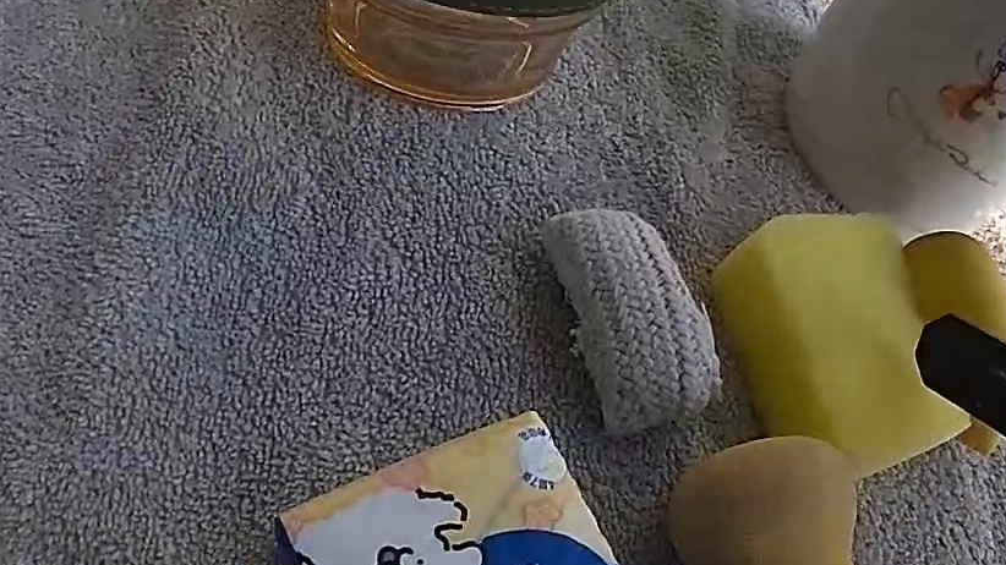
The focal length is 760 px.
In pixel coordinates, is x of the square yellow sponge near (818, 336) minus x of the grey knitted roll positive or negative?
=> positive
In a mirror-image copy of this picture, where would the square yellow sponge near (818, 336) be relative to the grey knitted roll: left or right?
=> left
If you slide a sheet of paper down over the printed photo from its top edge, which of the tan sponge near (769, 557) or the grey knitted roll gets hidden first?
=> the grey knitted roll
Suppose a sheet of paper hides the photo's left half. Would most of the tan sponge near (769, 557) be hidden?
=> no
Reading the photo as a north-up map, which of the tan sponge near (769, 557) or the square yellow sponge near (818, 336) would you reach first when walking in from its southern edge?
=> the tan sponge
